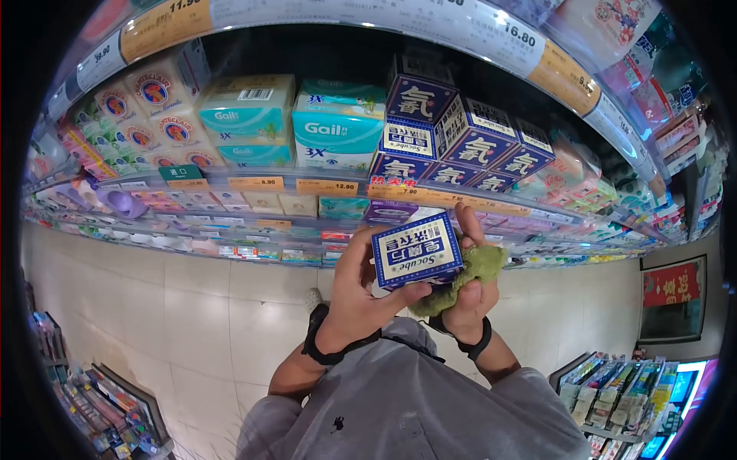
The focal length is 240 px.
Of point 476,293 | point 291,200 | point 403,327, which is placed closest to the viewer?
point 476,293

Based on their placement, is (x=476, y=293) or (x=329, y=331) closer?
(x=476, y=293)

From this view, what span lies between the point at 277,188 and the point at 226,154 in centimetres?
9.6

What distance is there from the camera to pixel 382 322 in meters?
0.222

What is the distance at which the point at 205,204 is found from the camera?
0.435m

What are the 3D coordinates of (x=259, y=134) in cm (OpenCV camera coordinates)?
(-13.2, -10.9, 21.9)

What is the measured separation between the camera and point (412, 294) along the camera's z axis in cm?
21.4

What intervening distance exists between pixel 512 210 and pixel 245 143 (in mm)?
453

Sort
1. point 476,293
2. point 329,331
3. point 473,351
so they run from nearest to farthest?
point 476,293, point 329,331, point 473,351

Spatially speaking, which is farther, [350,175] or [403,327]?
[403,327]

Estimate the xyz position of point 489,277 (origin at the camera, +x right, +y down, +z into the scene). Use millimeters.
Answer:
(95, 38, 185)

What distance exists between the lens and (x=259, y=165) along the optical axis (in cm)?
28.2

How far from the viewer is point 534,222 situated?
55.9 centimetres

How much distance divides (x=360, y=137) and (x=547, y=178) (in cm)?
31.9

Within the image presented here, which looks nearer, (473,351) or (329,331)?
(329,331)

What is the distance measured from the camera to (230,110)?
0.580ft

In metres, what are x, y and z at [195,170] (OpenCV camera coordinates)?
(-0.276, -0.094, 0.266)

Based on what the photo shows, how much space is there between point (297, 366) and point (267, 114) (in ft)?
1.040

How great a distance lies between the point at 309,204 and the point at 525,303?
2269mm

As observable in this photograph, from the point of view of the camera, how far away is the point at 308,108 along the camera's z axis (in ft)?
0.690

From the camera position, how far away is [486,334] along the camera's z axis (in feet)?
0.959

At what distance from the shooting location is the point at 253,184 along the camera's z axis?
1.010 ft

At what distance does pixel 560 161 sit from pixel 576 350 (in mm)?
2786
